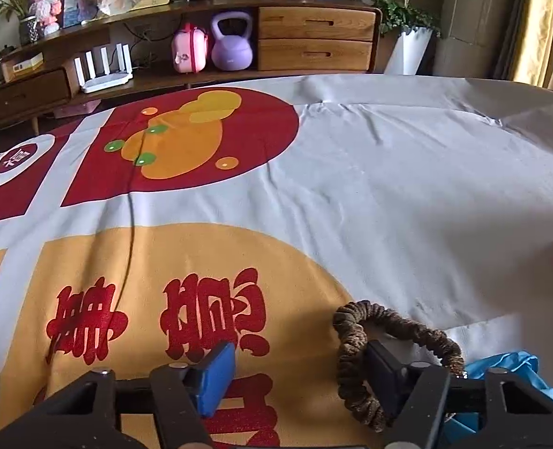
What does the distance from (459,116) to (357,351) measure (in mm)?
356

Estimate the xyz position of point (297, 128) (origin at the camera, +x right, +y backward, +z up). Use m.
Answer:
(0.019, -0.335, 0.094)

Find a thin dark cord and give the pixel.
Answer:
(131, 242)

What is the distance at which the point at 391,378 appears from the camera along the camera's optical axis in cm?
10.0

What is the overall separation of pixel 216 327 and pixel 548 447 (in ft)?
0.518

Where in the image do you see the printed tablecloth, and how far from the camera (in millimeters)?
(374, 195), 259 millimeters

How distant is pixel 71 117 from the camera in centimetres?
153.5

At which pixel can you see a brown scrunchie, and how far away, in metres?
(353, 364), 0.140 metres

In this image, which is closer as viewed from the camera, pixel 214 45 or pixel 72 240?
pixel 72 240

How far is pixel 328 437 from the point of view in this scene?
13.2 centimetres

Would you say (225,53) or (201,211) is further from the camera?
(225,53)

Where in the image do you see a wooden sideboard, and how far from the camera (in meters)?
(313, 39), 1.356 meters

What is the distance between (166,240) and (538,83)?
175.5 centimetres

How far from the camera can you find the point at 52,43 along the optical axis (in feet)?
3.921

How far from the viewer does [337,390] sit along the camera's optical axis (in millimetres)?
147

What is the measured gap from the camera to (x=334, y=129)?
1.095 feet

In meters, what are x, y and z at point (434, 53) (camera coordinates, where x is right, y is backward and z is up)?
(0.811, -1.587, 0.937)

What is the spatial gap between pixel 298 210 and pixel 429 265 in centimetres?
9.6

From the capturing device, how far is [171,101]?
39.5 centimetres

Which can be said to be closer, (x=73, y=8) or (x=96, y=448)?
(x=96, y=448)

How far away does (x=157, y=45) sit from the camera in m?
1.524
